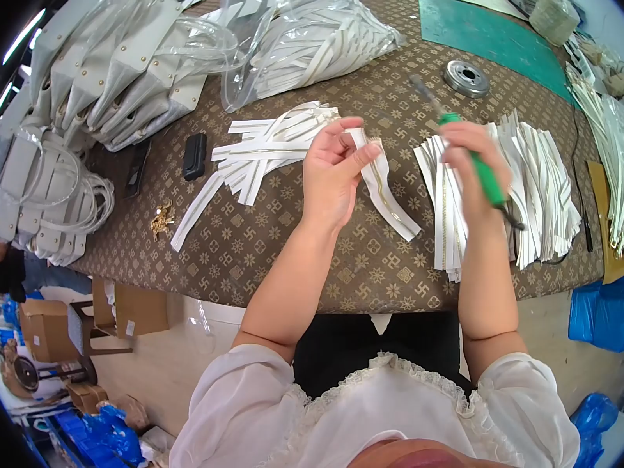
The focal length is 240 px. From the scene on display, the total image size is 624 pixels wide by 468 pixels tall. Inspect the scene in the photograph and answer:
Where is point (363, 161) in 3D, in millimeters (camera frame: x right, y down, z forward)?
(52, -74, 234)

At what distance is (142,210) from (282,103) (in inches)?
16.23

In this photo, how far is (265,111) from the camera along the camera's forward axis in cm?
45.2

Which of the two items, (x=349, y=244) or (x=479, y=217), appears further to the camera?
(x=349, y=244)

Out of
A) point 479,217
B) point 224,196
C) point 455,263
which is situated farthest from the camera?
point 224,196

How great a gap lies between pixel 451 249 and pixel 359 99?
0.331m

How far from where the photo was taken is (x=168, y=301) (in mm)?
1260

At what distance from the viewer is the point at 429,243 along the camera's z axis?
0.348 metres

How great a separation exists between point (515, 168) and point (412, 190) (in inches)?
7.90

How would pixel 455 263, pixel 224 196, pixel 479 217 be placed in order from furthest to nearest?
pixel 224 196 > pixel 455 263 > pixel 479 217

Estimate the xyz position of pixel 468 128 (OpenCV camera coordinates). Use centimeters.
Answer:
(14.9, -10.3, 17.8)

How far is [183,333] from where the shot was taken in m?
1.227

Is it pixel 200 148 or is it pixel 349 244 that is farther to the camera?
pixel 200 148

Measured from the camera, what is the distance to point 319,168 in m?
0.255

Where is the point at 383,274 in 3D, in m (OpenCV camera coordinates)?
(0.109, 0.063, 0.353)

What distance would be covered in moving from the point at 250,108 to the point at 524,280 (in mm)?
654

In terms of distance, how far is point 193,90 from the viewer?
481 millimetres

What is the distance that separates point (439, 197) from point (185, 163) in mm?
487

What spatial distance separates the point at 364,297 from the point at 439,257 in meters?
0.135

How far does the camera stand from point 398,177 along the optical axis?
375mm

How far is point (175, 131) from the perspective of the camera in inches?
19.84

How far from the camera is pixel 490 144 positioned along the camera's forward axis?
164mm
